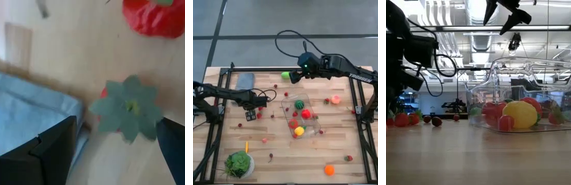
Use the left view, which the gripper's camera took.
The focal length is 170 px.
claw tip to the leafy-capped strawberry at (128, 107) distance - 20 mm
